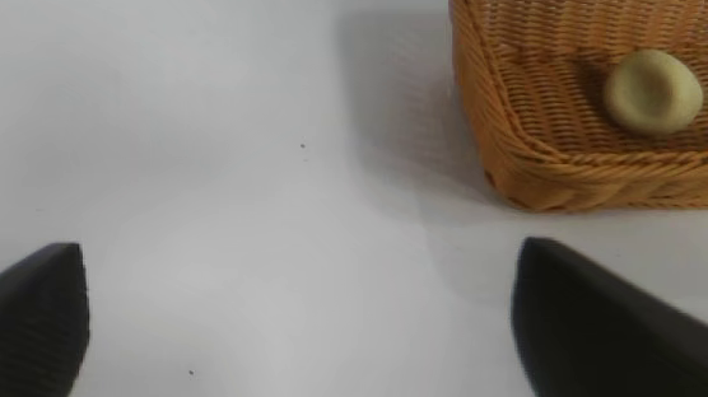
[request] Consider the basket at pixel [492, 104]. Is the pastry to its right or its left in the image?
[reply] Right.
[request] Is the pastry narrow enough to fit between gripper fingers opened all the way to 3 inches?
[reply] Yep.
